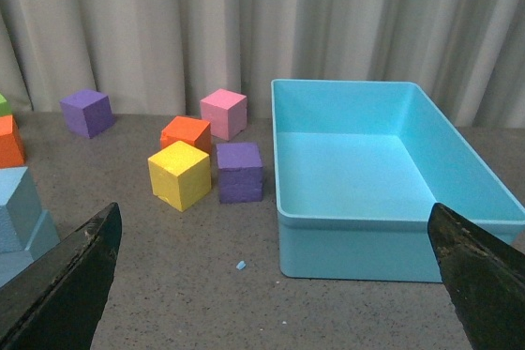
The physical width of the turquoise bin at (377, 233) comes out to 28 cm.
